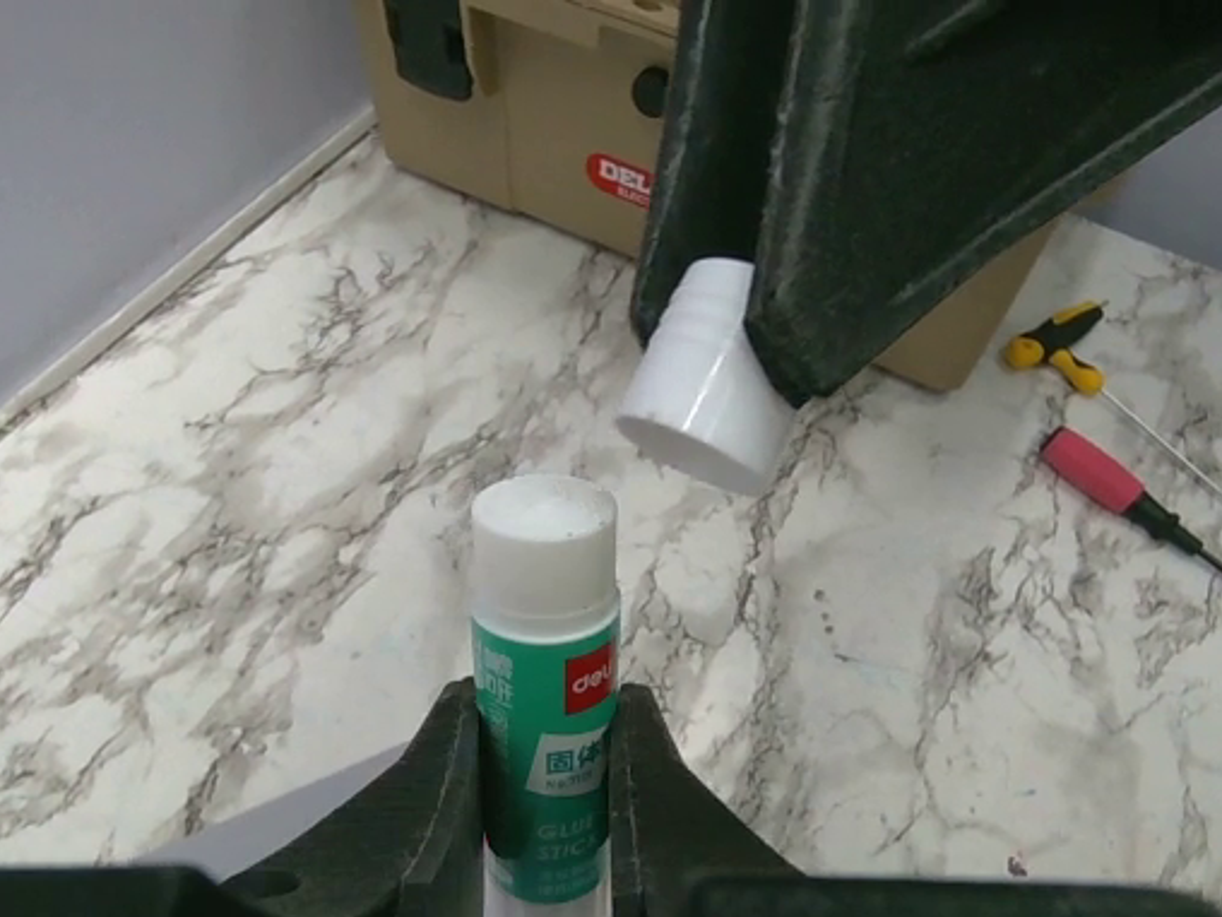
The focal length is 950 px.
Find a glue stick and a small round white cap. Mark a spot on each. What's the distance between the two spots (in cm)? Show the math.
Glue stick: pixel (547, 583), depth ≈ 11.1 cm
Small round white cap: pixel (706, 415), depth ≈ 10.1 cm
Difference in the image plane ≈ 2.5 cm
Depth difference = 11.1 − 10.1 = 1.0 cm
Distance = √(difference in the image plane² + depth difference²) = √(2.5² + 1.0²) = 2.7 cm
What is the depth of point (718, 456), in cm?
10.1
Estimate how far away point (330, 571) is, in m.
0.486
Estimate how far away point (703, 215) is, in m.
0.116
